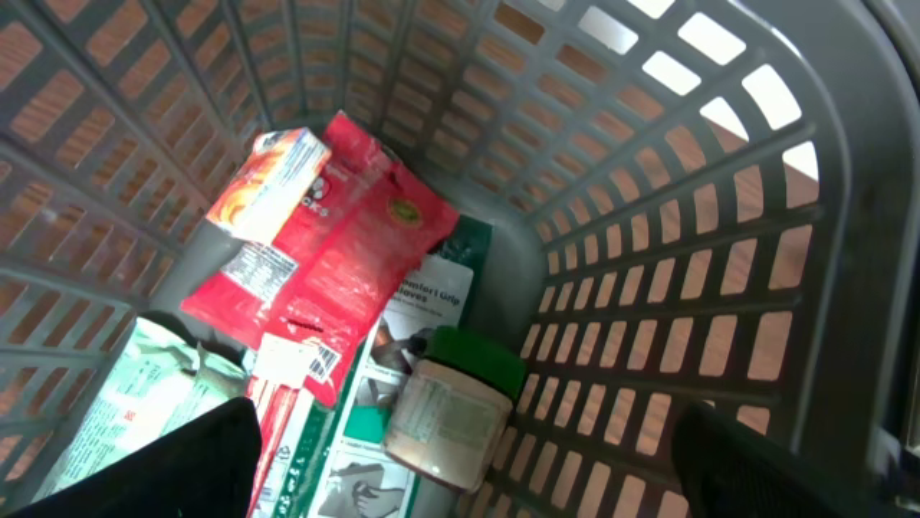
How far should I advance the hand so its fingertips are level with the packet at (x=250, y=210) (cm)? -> About 18.5 centimetres.
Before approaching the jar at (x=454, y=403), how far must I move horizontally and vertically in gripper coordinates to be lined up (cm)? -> Left by 0.5 centimetres, down by 12.0 centimetres.
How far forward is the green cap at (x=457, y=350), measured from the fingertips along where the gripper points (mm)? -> About 160 millimetres.
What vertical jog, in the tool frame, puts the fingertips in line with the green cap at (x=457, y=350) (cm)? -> Down by 10.3 centimetres.
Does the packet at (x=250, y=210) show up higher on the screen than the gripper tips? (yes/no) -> Yes.
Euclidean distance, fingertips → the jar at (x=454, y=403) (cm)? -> About 18.0 centimetres.
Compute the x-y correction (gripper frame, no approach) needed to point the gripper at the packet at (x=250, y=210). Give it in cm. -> Left by 12.4 centimetres, down by 2.2 centimetres.
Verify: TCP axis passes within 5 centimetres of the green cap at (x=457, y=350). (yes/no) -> No.
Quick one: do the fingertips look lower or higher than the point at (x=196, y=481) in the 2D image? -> Higher.
